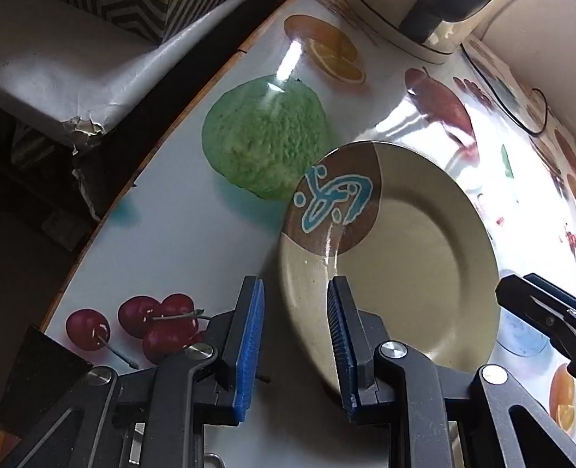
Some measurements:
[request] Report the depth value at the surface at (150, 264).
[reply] 13.3 centimeters
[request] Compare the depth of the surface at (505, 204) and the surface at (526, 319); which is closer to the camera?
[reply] the surface at (526, 319)
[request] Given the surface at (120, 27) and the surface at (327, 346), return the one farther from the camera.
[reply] the surface at (120, 27)
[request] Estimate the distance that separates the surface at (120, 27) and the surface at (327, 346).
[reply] 22.2 centimeters
